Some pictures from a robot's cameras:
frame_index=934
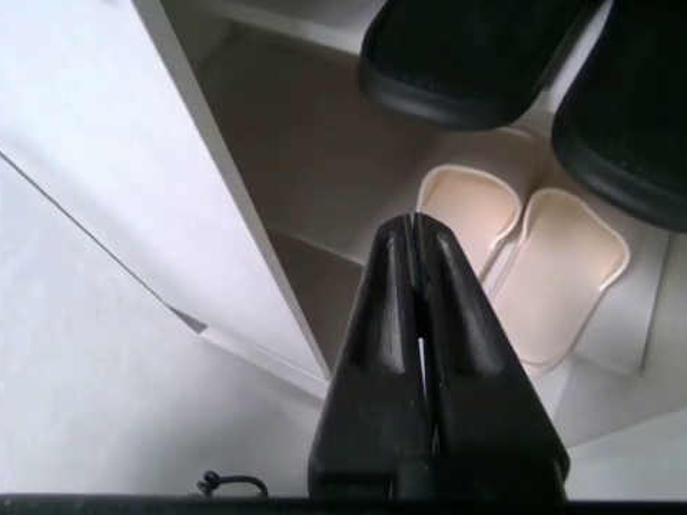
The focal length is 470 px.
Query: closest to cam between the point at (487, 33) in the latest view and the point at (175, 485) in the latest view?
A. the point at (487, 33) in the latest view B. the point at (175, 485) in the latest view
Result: A
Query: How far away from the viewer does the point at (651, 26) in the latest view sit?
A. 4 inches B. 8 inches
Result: B
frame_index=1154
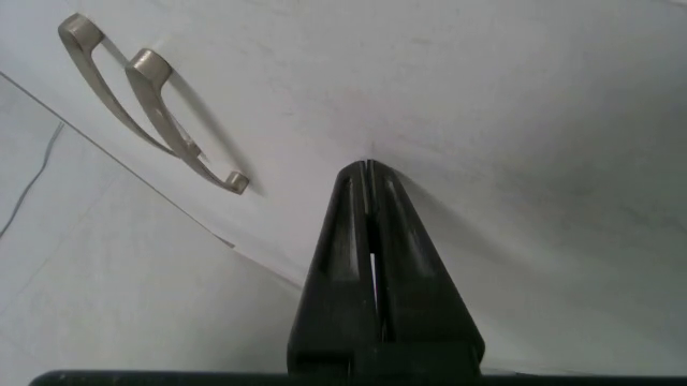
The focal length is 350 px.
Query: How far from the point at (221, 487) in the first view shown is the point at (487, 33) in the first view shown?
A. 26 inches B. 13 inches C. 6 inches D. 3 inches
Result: A
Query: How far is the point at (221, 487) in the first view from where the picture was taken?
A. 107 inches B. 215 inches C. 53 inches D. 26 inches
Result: D
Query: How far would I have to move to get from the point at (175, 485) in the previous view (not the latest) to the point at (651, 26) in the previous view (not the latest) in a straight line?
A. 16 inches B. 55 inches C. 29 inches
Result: C
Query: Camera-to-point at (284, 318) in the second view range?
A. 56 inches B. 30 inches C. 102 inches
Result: B
